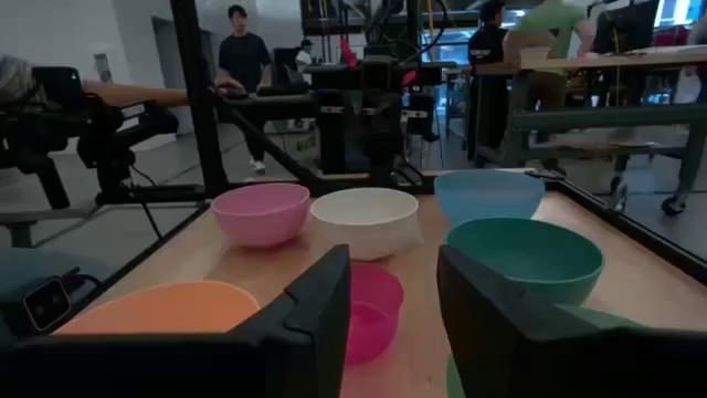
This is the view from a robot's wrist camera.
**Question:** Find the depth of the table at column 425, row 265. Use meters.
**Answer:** Relative to the camera, the table at column 425, row 265 sits at a depth of 0.481 meters.

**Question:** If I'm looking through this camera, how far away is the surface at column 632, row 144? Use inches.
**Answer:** The estimated depth of the surface at column 632, row 144 from the camera is 106.0 inches.

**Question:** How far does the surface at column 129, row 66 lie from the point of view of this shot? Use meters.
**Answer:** The surface at column 129, row 66 sits 4.206 meters from the camera.

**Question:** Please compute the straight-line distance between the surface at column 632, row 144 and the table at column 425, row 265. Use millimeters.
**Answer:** As the crow flies, the surface at column 632, row 144 to the table at column 425, row 265 is 3014 millimeters.

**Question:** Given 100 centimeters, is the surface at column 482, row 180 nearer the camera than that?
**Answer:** Yep

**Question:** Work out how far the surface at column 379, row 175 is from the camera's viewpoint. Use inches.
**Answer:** From where the picture was taken, the surface at column 379, row 175 is about 30.2 inches away.

